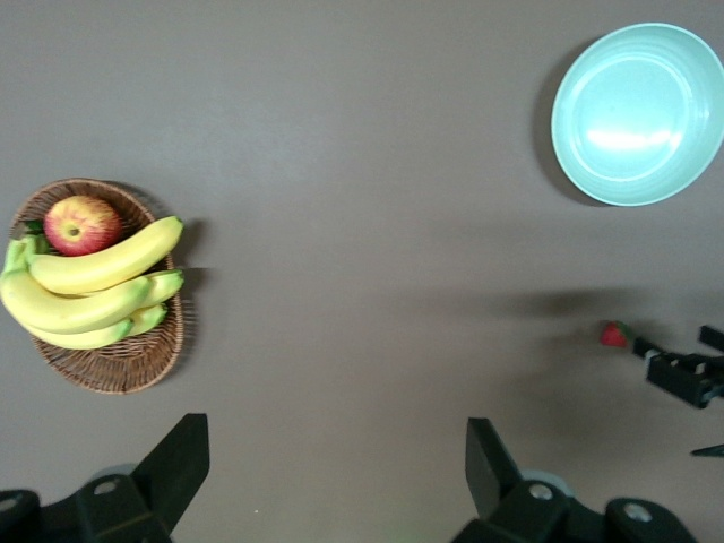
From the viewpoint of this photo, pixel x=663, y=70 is 501 millimetres away.
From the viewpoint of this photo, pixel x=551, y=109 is 518 millimetres away.
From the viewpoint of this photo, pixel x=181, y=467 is 128 millimetres away.
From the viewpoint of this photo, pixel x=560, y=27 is 500 millimetres away.
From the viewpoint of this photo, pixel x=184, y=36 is 511 millimetres away.
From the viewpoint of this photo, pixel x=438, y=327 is 579 millimetres away.
